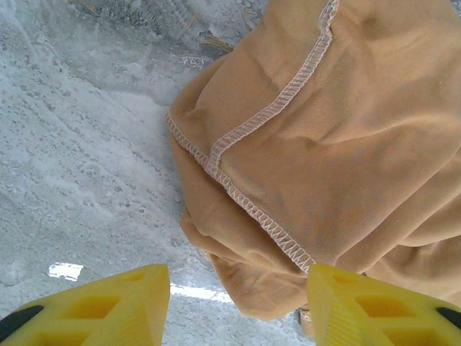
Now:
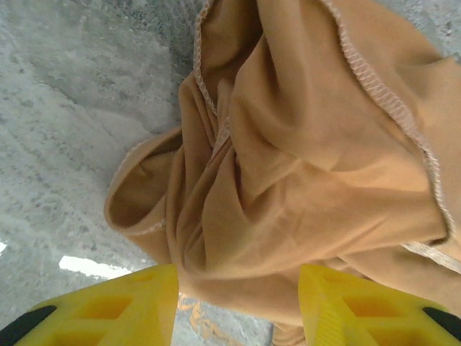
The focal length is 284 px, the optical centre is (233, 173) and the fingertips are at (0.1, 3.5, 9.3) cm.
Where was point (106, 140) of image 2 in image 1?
[126, 115]
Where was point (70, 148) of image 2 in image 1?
[100, 124]
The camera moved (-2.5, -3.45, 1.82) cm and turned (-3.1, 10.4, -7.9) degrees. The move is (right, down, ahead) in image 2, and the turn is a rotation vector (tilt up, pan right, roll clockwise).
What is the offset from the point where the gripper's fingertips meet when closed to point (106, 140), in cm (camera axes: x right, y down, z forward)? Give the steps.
Same point in image 1: (126, 115)
Lens distortion: small
Without the rotation = (126, 115) rotated by (3.1, -10.4, 7.9) degrees = (72, 73)
Parallax in y = 73 - 140 = -67 px
Pixels from centre = 73 - 173 = -100 px
Depth = (focal length * move down - pixels from centre * move ahead) / parallax = (284 * (-3.45) - (-100) * 1.82) / (-67) = (-979.8 - (-182)) / (-67) = -797.8 / (-67) = 11.9 cm
Right of the camera = (x - centre x) * depth / focal length = (106 - 233) * 11.9 / 284 = -5.3 cm
Down from the camera = (y - centre y) * depth / focal length = (140 - 173) * 11.9 / 284 = -1.4 cm
From the fingertips = (right, down, depth) - fingertips = (-5.3, -1.4, 11.9) - (0.1, 3.5, 9.3) = (-5.4, -4.9, 2.6) cm
Would closing now pinch that exact spot? no
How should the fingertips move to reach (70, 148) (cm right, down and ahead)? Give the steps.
Same point in image 1: (100, 124)
Lens distortion: small
Without the rotation = (100, 124) rotated by (3.1, -10.4, 7.9) degrees = (39, 78)
Parallax in y = 78 - 148 = -70 px
Pixels from centre = 78 - 173 = -95 px
Depth = (focal length * move down - pixels from centre * move ahead) / parallax = (284 * (-3.45) - (-95) * 1.82) / (-70) = (-979.8 - (-172.9)) / (-70) = -806.9 / (-70) = 11.5 cm
Right of the camera = (x - centre x) * depth / focal length = (70 - 233) * 11.5 / 284 = -6.6 cm
Down from the camera = (y - centre y) * depth / focal length = (148 - 173) * 11.5 / 284 = -1.0 cm
From the fingertips = (right, down, depth) - fingertips = (-6.6, -1.0, 11.5) - (0.1, 3.5, 9.3) = (-6.7, -4.5, 2.2) cm
Would closing now pinch that exact spot? no
